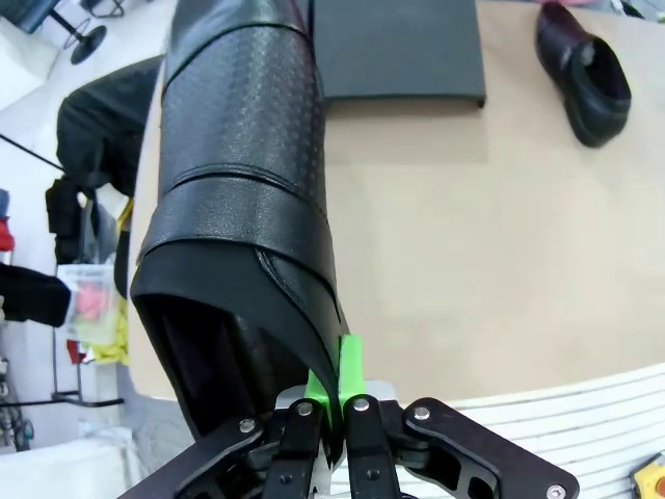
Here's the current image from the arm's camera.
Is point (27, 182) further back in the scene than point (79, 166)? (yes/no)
Yes.
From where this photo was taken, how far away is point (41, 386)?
The depth at point (41, 386) is 5.1 feet.
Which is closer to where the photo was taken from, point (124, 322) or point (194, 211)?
Comparing point (124, 322) with point (194, 211), the nearer to the camera is point (194, 211).
